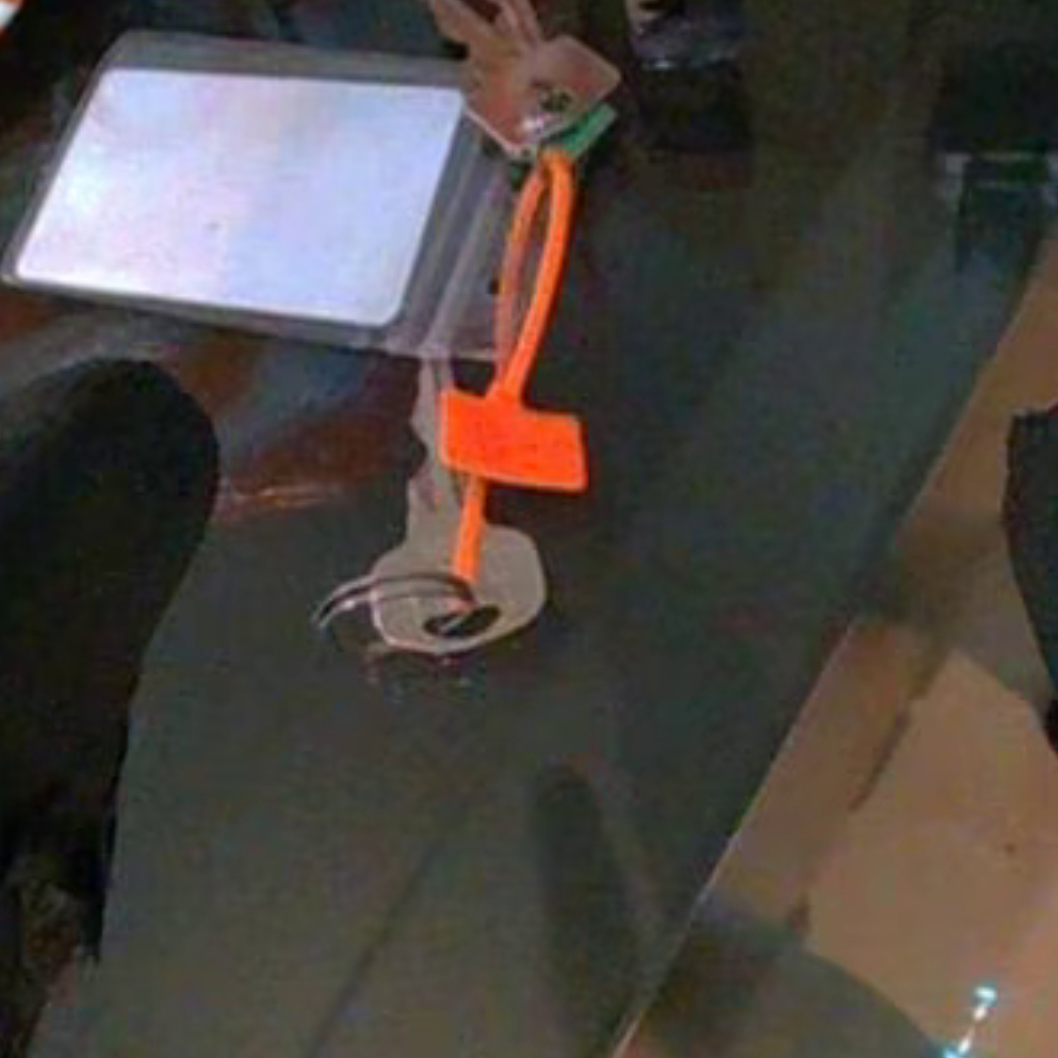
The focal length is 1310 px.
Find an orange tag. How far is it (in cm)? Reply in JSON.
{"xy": [497, 439], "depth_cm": 21.0}
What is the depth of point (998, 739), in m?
0.716
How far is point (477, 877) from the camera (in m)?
0.197
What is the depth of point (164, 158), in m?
0.263
